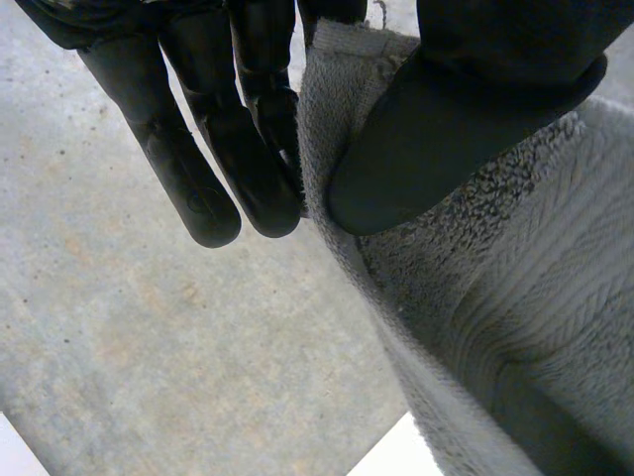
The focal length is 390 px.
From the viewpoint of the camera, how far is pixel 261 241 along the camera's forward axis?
71.4 centimetres

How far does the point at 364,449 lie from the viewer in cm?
66.9

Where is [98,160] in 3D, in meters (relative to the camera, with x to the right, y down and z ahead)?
(-0.390, -0.144, 0.687)

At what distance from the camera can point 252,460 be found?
2.088ft

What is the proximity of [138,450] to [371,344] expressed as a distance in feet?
1.38

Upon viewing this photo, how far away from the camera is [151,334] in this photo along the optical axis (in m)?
0.65

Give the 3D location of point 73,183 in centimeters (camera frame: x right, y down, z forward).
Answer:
(-42.5, -10.0, 67.1)

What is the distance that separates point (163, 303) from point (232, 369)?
161 millimetres

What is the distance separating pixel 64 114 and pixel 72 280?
0.30 m

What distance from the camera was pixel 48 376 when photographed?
60.8cm

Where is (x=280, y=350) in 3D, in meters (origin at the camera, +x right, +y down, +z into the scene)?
(-0.065, 0.191, 0.680)

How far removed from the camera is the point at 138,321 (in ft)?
2.13

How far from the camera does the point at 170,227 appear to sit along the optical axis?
68.7cm

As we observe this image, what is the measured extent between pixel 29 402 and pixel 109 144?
1.447 ft

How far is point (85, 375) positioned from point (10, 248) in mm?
244

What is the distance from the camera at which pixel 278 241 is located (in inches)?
28.36

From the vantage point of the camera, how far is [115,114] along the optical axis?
70.8 cm

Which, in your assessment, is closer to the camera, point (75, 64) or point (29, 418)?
point (29, 418)

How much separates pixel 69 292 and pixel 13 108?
34.4 centimetres
